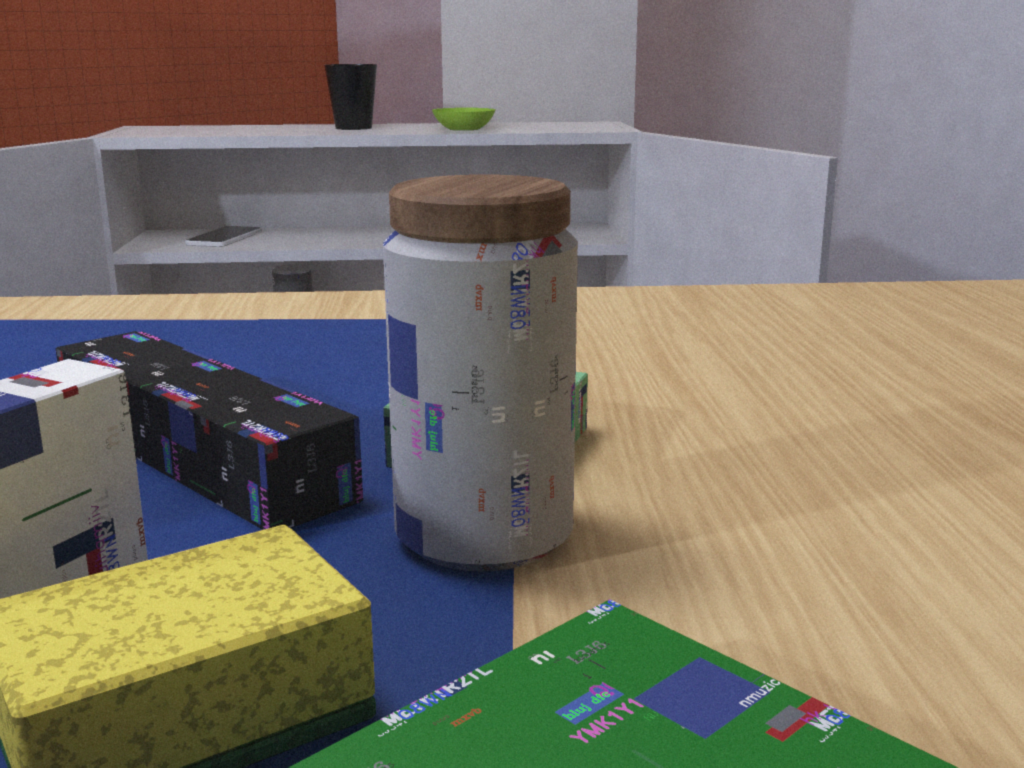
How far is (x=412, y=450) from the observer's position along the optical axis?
381 mm

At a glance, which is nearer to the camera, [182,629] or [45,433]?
[182,629]

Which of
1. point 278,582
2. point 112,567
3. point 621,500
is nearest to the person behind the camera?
point 278,582

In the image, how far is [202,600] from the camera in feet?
0.970

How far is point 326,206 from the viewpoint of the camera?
74.23 inches

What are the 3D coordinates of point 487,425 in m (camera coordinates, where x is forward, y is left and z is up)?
(0.368, 0.008, -0.014)

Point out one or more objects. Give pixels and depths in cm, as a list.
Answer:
- box [232,432]: 42.3 cm

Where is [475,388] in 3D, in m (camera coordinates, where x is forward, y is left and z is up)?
(0.363, 0.012, -0.002)

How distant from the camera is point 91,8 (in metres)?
3.299

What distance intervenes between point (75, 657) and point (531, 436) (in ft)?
0.540

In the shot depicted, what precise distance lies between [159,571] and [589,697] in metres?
0.130

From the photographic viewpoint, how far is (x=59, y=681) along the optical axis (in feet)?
0.850

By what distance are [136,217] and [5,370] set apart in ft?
4.157

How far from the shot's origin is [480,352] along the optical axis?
359mm

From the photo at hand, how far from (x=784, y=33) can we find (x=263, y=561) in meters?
2.882

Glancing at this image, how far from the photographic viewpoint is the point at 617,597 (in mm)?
374

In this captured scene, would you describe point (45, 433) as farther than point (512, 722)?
Yes

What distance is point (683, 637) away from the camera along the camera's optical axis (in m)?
0.301
